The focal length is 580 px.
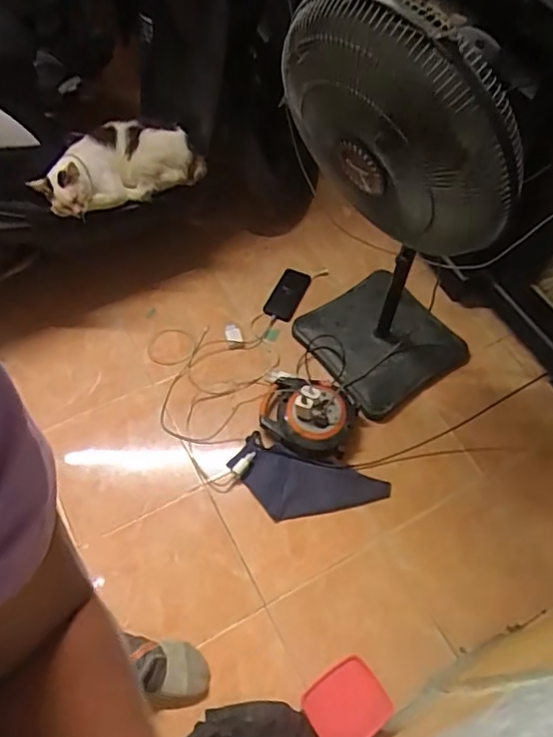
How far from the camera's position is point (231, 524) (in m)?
1.333

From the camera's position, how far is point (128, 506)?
1.346 m

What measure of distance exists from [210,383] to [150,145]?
1.917 feet

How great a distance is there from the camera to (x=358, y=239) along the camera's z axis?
1.637 m

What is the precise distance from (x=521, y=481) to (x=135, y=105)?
4.813ft

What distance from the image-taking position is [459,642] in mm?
1224

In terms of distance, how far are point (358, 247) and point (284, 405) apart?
1.724 ft

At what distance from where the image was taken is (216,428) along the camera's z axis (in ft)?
4.772

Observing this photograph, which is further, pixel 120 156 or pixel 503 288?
pixel 503 288

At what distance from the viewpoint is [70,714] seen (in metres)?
0.298

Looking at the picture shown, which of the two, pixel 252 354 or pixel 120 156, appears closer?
pixel 120 156

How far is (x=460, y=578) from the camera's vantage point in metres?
1.293

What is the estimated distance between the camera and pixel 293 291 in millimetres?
1682

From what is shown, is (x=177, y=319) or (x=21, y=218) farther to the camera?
(x=177, y=319)

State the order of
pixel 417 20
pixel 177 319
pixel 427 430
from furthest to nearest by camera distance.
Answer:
pixel 177 319, pixel 427 430, pixel 417 20

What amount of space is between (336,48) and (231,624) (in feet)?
3.525

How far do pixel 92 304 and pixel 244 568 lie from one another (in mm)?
787

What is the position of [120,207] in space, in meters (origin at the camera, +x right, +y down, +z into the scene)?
(-0.366, -0.377, 1.372)

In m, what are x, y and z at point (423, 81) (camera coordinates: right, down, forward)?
(0.184, -0.358, 0.721)

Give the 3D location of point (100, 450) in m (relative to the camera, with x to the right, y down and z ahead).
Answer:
(-0.423, 0.197, 1.410)

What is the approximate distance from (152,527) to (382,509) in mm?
536

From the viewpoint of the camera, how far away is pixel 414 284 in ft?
5.306

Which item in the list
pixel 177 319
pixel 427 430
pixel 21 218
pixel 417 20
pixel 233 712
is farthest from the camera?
pixel 177 319
